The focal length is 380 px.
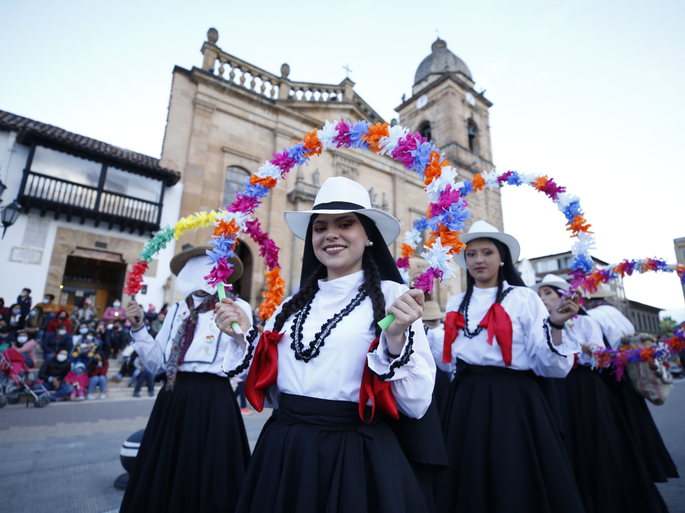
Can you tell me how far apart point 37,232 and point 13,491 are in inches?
431

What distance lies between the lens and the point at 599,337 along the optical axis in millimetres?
4170

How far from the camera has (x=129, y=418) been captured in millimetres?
7212

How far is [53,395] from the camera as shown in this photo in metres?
8.54

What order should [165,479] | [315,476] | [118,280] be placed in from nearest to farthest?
1. [315,476]
2. [165,479]
3. [118,280]

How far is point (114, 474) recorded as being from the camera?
4410mm

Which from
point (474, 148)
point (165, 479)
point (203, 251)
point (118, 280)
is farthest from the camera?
point (474, 148)

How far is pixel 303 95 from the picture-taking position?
18.8m

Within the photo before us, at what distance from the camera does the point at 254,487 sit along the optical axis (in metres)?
1.78

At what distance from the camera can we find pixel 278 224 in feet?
53.3

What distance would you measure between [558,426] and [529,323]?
78cm

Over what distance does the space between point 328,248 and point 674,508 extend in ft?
14.8

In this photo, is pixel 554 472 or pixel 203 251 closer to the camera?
pixel 554 472

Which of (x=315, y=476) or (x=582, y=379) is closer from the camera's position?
(x=315, y=476)

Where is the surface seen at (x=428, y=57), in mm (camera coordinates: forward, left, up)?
(27477, -6369, 14704)

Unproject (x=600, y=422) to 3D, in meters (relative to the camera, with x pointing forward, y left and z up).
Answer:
(3.58, -2.52, -1.62)

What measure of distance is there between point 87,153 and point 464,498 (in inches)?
596

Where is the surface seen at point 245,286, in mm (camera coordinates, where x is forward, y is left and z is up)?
(15866, 4048, -1263)

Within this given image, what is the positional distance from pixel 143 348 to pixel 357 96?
1992cm

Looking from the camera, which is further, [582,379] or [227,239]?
[582,379]

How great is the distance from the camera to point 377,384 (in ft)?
5.18

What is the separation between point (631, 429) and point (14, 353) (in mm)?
11202

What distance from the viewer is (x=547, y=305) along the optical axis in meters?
4.72
